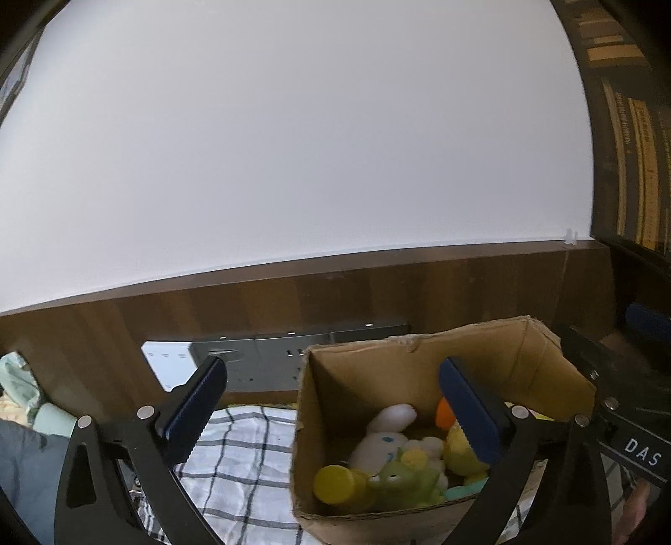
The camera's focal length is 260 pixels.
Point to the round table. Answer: I can't see the round table here.
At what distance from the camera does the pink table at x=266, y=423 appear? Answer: No pink table in view, so I can't say.
At which pixel can you see a checked cloth, and how far away, in centimetres? Answer: x=234, y=453, 25.2 centimetres
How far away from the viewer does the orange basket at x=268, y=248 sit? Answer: This image doesn't seem to have an orange basket in it.
